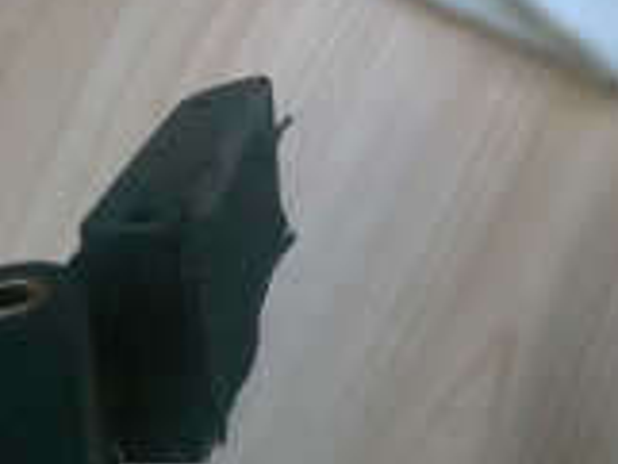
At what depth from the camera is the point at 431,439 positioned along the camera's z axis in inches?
5.84

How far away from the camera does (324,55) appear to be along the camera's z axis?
0.186 meters

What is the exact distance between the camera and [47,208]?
0.621 ft

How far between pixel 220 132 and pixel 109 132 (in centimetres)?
11.9

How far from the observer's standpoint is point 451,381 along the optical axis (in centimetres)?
15.1

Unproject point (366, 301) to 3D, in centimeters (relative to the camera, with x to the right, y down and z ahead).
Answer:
(1.1, 1.3, 16.1)

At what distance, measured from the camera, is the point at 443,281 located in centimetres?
15.8

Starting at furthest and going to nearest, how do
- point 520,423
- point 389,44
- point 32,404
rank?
point 389,44 → point 520,423 → point 32,404

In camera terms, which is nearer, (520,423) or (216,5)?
(520,423)

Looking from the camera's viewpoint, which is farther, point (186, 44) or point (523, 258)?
point (186, 44)

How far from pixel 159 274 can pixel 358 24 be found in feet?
0.436

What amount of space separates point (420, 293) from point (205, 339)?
0.096 meters

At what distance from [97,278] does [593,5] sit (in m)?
0.126

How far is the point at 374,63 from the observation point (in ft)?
0.595

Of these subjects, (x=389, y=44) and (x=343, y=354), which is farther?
(x=389, y=44)

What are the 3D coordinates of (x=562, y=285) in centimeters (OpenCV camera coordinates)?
(4.7, 1.0, 15.1)

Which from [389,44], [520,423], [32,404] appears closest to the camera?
[32,404]

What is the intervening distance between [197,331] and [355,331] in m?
0.095

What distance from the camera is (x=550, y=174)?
0.160m

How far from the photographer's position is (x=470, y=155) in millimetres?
167

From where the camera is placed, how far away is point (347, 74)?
182 millimetres

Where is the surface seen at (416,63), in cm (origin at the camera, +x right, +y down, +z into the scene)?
(2.4, -3.7, 17.8)

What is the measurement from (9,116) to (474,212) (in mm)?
111
